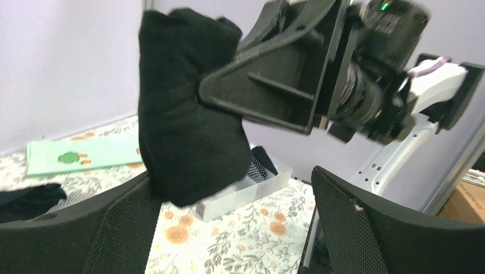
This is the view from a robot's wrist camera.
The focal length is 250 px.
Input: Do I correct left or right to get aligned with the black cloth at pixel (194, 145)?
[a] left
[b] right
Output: a
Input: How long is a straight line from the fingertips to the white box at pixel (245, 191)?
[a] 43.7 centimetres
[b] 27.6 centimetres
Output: a
